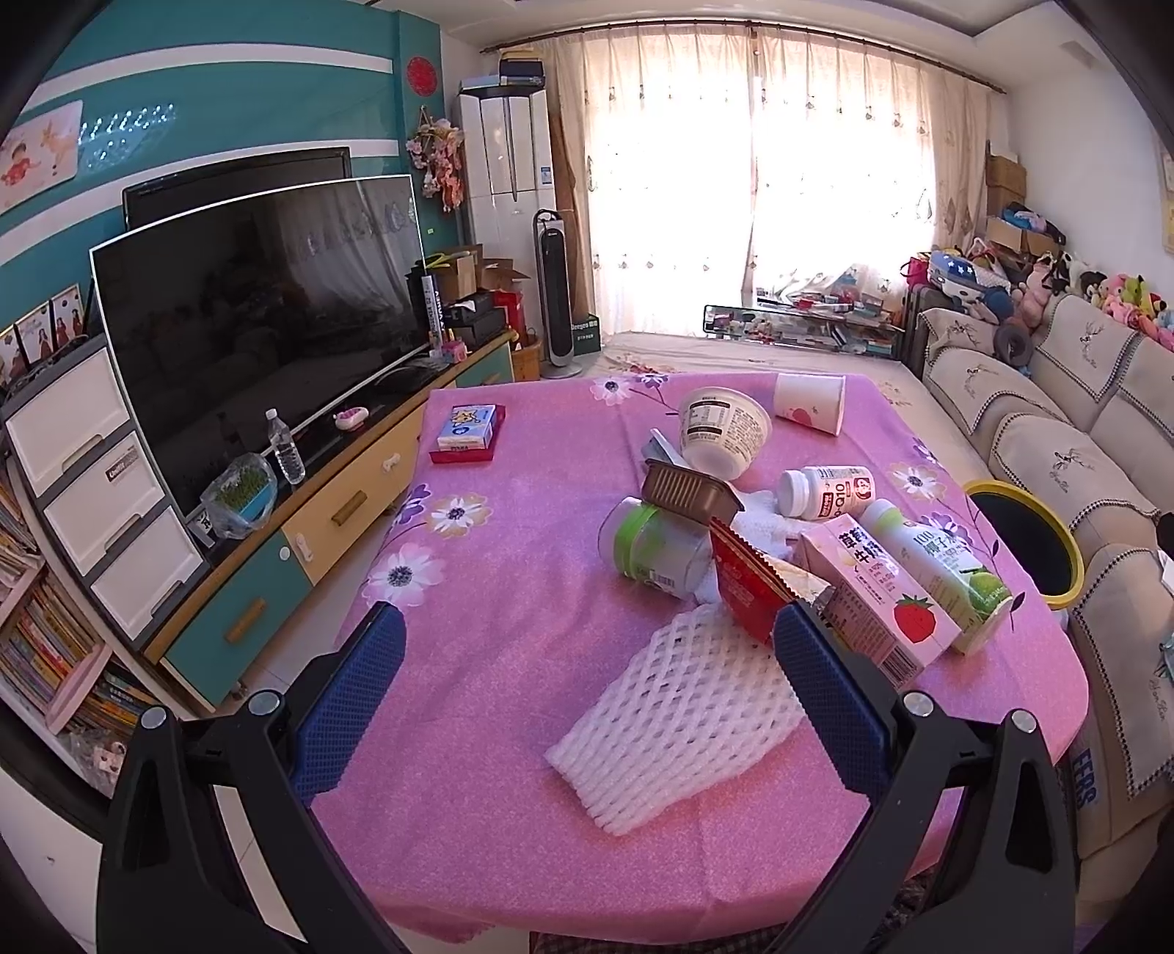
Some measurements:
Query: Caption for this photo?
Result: Gripper over a cluttered pink tablecloth
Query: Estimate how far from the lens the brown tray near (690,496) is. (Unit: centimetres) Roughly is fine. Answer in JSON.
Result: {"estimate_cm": 30}
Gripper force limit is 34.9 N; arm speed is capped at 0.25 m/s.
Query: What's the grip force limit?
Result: 34.9 N
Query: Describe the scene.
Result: A gripper reaches over a table with a pink floral cloth in a bright living room. Empty-looking packaging, bottles, a carton and white foam netting are gathered on the right side of the cloth. A large TV stands to the left, a sofa with plush toys is on the right, and sunlit curtains hang at the back.
